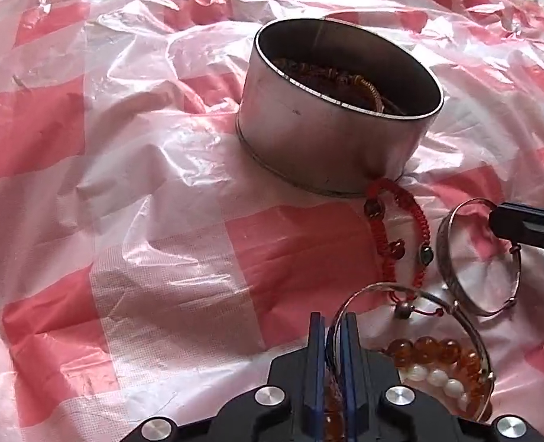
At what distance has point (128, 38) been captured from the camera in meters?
0.19

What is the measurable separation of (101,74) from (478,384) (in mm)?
236

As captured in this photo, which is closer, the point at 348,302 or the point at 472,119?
the point at 348,302

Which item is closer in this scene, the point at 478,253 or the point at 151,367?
the point at 151,367

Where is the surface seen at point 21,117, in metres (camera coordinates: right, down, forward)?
(-0.125, -0.051, 0.143)

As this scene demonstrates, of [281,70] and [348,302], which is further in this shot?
[281,70]

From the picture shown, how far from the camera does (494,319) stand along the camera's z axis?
0.15 metres

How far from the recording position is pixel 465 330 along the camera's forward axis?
0.459 ft

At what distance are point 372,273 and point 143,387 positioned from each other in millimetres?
100

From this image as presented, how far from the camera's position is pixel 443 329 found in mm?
141

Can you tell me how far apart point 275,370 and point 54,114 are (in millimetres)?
152

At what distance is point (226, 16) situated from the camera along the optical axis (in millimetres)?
248

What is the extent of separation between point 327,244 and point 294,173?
0.04 metres

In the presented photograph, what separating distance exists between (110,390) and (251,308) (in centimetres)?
6.0

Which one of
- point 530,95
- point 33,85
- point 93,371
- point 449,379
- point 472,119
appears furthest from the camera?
point 530,95

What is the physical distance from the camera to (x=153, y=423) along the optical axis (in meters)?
0.07

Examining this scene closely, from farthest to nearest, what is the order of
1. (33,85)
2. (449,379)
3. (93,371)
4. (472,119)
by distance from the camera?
1. (472,119)
2. (33,85)
3. (449,379)
4. (93,371)

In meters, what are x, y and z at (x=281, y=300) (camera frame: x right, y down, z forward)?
(0.003, 0.030, 0.135)

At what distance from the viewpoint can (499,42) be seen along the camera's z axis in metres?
0.34

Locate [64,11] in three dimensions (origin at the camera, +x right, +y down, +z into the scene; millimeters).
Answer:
(-156, -149, 200)

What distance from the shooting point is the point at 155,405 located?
10.7cm

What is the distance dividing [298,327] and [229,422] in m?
0.07

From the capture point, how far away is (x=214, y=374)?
12.1cm
